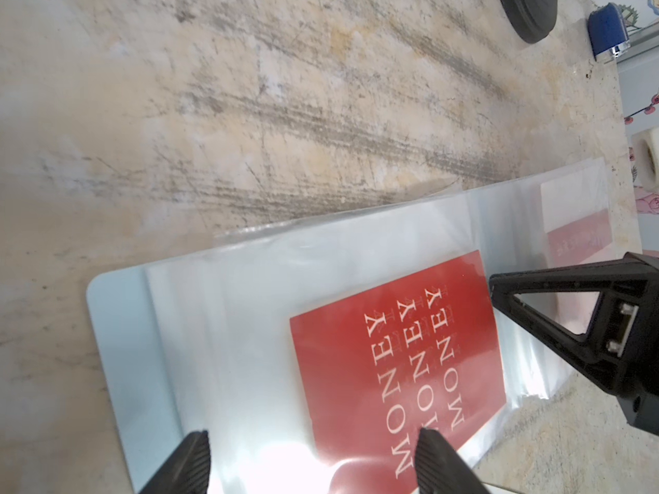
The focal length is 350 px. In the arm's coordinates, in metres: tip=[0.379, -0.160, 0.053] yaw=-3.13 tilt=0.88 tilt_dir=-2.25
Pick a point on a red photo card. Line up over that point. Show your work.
Red photo card: pixel (398, 351)
Spot straight below the gripper: (261, 424)
Error right in the image ≈ 0.065 m
Error up in the image ≈ 0.019 m
Image right, in the arm's axes = (cos(yaw), sin(yaw)) = (cos(-3.13), sin(-3.13)) = (-1.000, -0.012)
Image up, in the arm's axes = (-sin(yaw), cos(yaw)) = (0.012, -1.000)
Move = error right · image right + error up · image up = 0.065 · (-1.000, -0.012) + 0.019 · (0.012, -1.000) = (-0.065, -0.020) m
Target = tip + move = (0.379, -0.160) + (-0.065, -0.020) = (0.314, -0.180) m
Length of the move = √((-0.065)² + (-0.020)²) = 0.068 m
Lined up already (within 0.02 m)? 0.068 ≥ 0.02, so no
